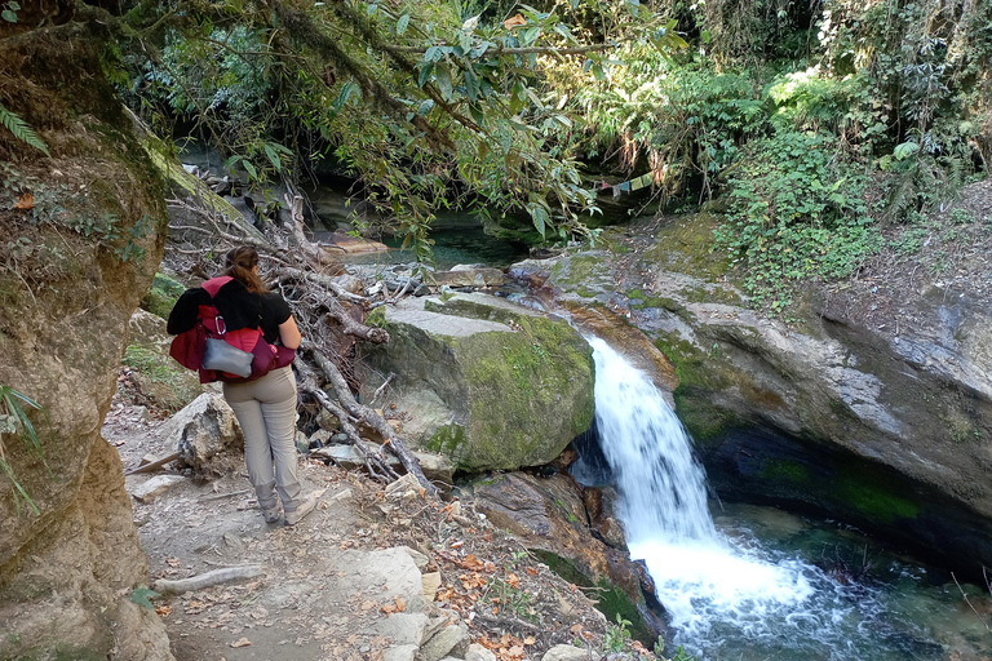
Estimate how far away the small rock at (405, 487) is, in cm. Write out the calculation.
Edges: (384, 494), (425, 489)
Real size ≈ 32.7 cm
Size in pixels = √((425 − 384)² + (494 − 489)²) = 41 px
Focal length ≈ 610 px
Depth = focal length × real size ÷ size in pixels = 610 × 32.7 ÷ 41 = 486.5 cm
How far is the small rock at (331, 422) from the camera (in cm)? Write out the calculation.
Edges: (318, 413), (343, 432)
Real size ≈ 31.4 cm
Size in pixels = √((343 − 318)² + (432 − 413)²) = 31 px
Depth = focal length × real size ÷ size in pixels = 610 × 31.4 ÷ 31 = 617.9 cm
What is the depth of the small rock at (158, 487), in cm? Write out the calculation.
Edges: (136, 501), (176, 475)
Real size ≈ 34.2 cm
Size in pixels = √((176 − 136)² + (501 − 475)²) = 48 px
Depth = focal length × real size ÷ size in pixels = 610 × 34.2 ÷ 48 = 434.6 cm
